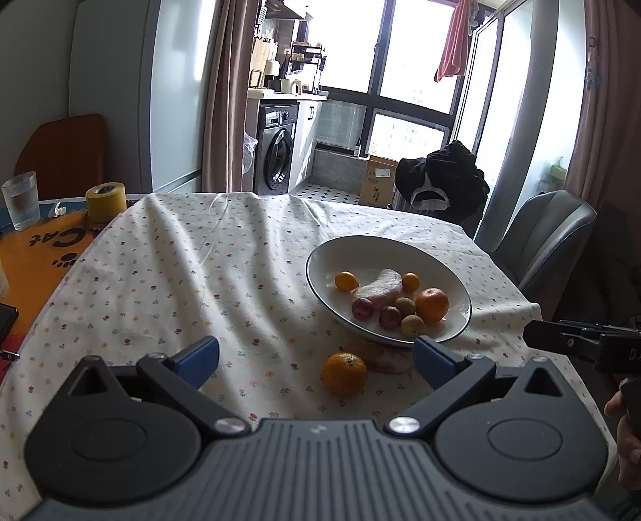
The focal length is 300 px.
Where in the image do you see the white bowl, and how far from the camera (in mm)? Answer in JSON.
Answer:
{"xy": [320, 256], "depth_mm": 375}

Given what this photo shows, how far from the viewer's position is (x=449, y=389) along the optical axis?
0.234 feet

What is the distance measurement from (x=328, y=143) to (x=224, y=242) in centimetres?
273.8

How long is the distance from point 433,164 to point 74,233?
132.6 cm

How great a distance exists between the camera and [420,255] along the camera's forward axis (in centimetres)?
41.5

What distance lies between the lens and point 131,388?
7.9 centimetres

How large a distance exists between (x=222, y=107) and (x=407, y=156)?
2.11 m

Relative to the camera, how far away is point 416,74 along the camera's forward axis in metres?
2.25

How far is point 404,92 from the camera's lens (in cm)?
238.1

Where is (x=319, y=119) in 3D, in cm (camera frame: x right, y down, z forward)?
(2.5, -149.5, 275.4)

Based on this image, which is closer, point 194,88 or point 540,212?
point 194,88

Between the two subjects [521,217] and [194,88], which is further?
[521,217]

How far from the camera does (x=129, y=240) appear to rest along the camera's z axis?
1.267 feet

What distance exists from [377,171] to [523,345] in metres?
2.35

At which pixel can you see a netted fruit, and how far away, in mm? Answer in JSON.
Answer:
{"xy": [381, 359], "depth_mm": 269}

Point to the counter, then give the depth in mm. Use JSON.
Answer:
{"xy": [169, 256], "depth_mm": 367}

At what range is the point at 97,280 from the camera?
30.4cm

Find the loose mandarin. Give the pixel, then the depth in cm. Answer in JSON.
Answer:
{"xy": [345, 372], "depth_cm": 24.0}

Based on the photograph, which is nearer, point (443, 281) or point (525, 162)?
point (443, 281)

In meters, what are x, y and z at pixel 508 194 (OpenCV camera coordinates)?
(0.901, -0.344, 1.164)

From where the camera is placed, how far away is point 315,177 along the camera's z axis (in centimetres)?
296.3
